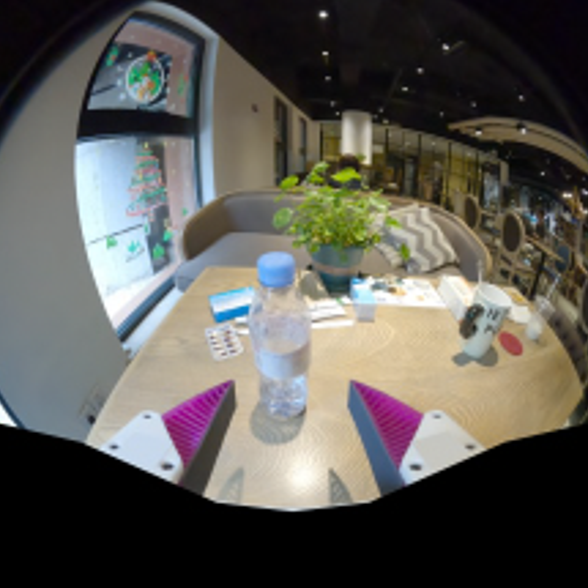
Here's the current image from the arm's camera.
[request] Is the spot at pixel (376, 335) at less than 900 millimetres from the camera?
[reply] Yes.
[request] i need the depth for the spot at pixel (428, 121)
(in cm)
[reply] Approximately 397.2 centimetres.
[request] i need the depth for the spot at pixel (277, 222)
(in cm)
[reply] Approximately 49.5 centimetres.
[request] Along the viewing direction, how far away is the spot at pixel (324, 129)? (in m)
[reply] Approximately 5.246 metres.
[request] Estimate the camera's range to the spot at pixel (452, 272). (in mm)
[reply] Approximately 1186 millimetres.
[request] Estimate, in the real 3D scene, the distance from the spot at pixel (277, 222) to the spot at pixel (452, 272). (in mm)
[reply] Approximately 1196 millimetres.
